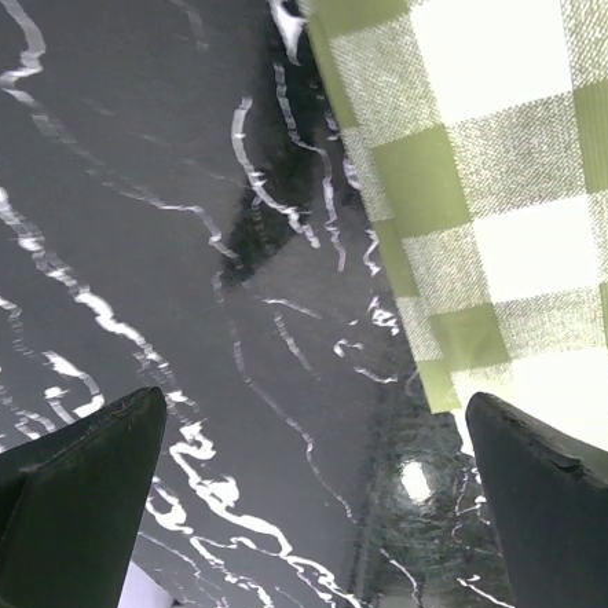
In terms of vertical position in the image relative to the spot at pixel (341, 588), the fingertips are further up.
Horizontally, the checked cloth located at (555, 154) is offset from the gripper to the right.
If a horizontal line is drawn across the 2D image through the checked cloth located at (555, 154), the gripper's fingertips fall below it.
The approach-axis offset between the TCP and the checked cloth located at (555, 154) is 2.2 cm.
